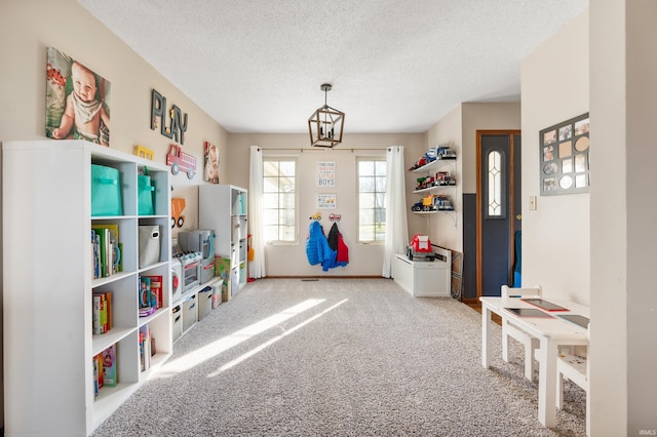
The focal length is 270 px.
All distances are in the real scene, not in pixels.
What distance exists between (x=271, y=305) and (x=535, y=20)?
3677mm

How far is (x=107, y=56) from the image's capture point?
6.66 feet

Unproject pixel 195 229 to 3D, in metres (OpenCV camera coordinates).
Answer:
(-1.72, 0.14, 3.48)

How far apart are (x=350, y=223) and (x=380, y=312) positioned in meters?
1.97

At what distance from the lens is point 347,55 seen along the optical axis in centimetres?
239

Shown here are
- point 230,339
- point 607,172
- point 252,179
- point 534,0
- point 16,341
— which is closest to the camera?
point 607,172

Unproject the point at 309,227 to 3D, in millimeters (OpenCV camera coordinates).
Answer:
(-336, 154, 4754)

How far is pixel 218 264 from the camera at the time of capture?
3564mm

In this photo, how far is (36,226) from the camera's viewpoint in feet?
4.44

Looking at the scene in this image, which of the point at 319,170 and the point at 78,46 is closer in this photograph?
the point at 78,46

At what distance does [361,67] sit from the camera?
259cm

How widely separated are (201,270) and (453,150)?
3653 mm

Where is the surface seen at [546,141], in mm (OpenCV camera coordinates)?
(1754, -623, 2160)

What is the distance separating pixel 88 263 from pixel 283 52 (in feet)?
6.90

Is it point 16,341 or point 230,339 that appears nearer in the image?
point 16,341

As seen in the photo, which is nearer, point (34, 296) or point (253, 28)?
point (34, 296)

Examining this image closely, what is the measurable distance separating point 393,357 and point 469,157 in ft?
9.11

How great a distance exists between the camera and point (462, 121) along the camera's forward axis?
3578mm

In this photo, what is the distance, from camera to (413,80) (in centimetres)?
290

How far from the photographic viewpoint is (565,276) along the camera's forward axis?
2020 millimetres

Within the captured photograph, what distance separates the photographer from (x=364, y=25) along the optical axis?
200 centimetres

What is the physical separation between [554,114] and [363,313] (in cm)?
256

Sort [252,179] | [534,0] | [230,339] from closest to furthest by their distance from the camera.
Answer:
1. [534,0]
2. [230,339]
3. [252,179]
